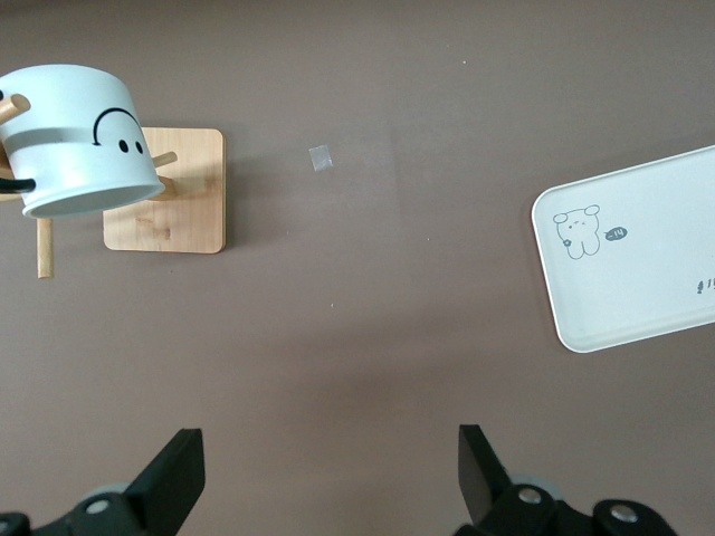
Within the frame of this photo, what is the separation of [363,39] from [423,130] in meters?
0.14

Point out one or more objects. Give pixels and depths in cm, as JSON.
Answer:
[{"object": "tray", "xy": [637, 256], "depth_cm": 54.8}, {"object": "small pale scrap", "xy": [321, 158], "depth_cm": 55.6}, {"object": "cup", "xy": [79, 140], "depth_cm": 28.5}]

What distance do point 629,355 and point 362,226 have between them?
1.272 ft

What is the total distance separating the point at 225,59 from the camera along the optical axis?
549 mm

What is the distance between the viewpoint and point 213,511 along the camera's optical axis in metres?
0.61

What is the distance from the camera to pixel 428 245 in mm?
560

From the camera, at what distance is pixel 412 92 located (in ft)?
1.78

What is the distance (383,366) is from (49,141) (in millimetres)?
433

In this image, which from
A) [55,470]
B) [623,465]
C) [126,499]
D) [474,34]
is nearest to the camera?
[126,499]

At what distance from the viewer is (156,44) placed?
1.807 ft

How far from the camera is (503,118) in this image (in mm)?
541

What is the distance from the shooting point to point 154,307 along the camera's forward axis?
58.5cm

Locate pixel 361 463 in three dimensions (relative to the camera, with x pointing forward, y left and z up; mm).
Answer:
(592, -1, -262)

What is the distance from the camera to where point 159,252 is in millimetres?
578

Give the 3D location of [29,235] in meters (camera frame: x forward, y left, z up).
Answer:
(0.584, 0.451, 0.051)

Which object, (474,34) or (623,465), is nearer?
(474,34)

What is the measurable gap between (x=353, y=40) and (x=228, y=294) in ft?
1.19
